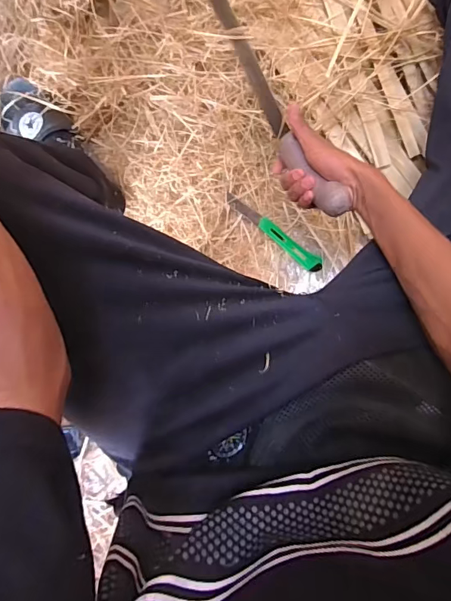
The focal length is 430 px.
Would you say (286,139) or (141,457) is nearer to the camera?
(141,457)

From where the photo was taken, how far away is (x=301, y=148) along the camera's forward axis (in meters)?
0.47

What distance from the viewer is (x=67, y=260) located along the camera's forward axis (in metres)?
0.30

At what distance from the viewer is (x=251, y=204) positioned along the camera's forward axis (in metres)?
0.72

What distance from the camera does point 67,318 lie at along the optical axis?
1.046 feet

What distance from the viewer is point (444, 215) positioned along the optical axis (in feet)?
1.44

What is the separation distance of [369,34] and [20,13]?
57.4cm

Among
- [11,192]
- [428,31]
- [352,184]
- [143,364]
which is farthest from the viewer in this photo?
[428,31]

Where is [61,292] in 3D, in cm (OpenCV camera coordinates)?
(-11.1, -1.1, 31.0)

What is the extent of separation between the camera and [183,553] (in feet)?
0.96

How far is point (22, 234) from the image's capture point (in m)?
0.28

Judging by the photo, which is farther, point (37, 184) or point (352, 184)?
point (352, 184)

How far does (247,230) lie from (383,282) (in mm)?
345

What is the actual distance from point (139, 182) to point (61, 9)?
31.2 cm

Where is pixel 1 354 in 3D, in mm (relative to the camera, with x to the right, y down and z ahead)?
(-115, 24, 242)

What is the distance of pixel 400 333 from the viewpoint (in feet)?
1.37

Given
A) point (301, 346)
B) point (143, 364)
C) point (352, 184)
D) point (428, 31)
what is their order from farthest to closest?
point (428, 31), point (352, 184), point (301, 346), point (143, 364)

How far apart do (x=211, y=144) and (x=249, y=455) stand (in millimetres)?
476

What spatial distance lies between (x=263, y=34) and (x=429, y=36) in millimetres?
271

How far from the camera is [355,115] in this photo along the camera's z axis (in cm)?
65.4

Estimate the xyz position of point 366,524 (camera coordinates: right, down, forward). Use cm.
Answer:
(9.0, 13.4, 28.7)

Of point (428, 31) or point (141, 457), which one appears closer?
point (141, 457)

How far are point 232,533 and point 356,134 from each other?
0.60 m
